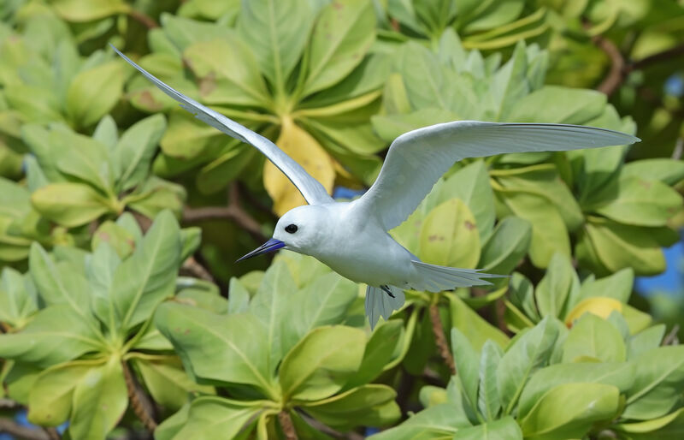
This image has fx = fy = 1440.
Input: Which one is deeper in the image, the point at (43, 113) or the green leaf at (147, 273)?
Output: point at (43, 113)
Input: Which one is deeper in the image, the point at (81, 183) or the point at (571, 74)?
Output: point at (571, 74)
Input: Report the point-to-point distance between the green leaf at (147, 273) and the yellow leaf at (302, 157). Answer in metres.
Output: 0.23
Input: Camera distance of the yellow leaf at (302, 157)? Answer in metres.
Output: 1.46
Input: Taking 4 metres as the threshold, is the point at (227, 2) beyond it from the camera? True or false?
Output: false
